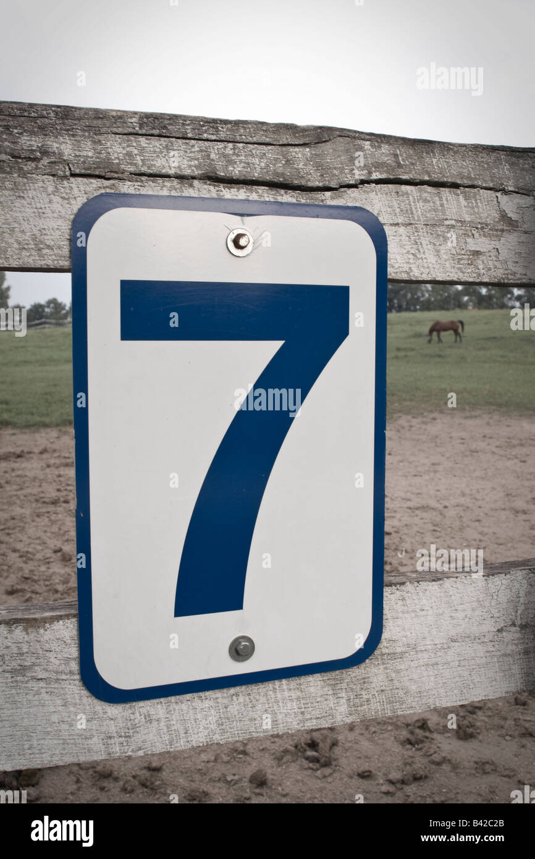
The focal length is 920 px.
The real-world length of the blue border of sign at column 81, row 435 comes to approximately 46 cm.
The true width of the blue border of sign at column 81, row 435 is 29 cm.
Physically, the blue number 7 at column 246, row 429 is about 30 cm in length.
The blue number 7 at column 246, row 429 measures 21 cm across.
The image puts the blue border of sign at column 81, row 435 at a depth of 82 cm.
